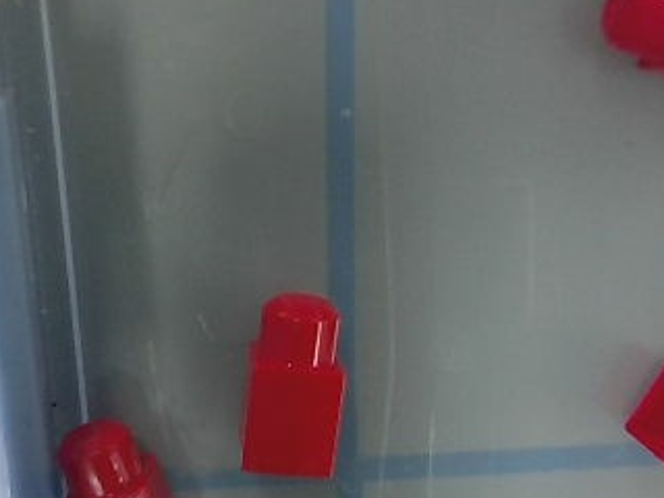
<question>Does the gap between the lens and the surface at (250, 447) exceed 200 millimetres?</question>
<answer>yes</answer>
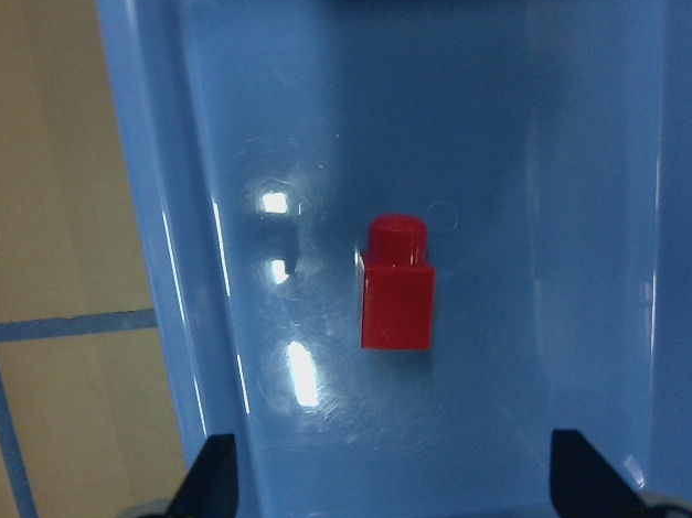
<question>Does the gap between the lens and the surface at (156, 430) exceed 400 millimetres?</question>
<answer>no</answer>
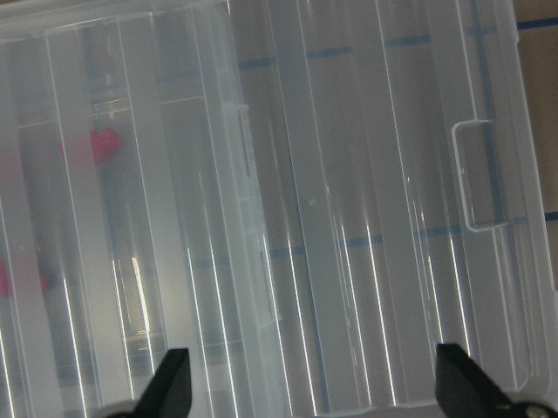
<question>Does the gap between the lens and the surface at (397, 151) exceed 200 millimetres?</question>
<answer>yes</answer>
